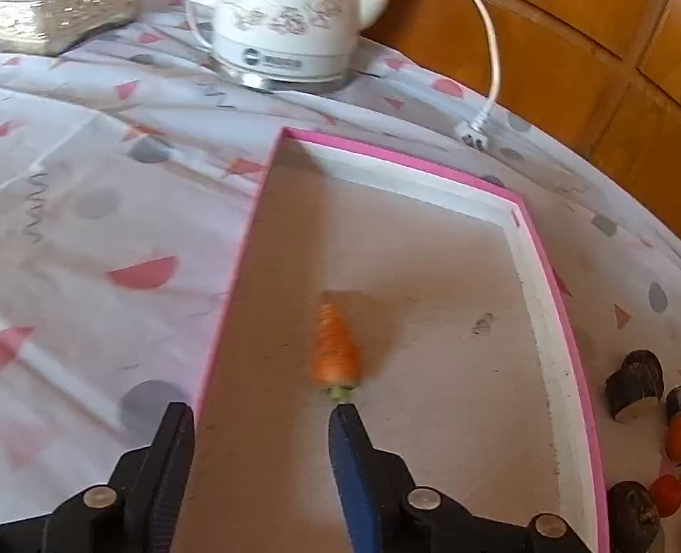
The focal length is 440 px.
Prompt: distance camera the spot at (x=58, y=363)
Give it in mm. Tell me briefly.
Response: The depth is 159 mm.

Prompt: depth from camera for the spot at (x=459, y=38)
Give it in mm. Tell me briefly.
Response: Approximately 433 mm.

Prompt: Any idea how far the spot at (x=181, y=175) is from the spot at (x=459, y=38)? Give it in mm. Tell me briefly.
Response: 360 mm or so.

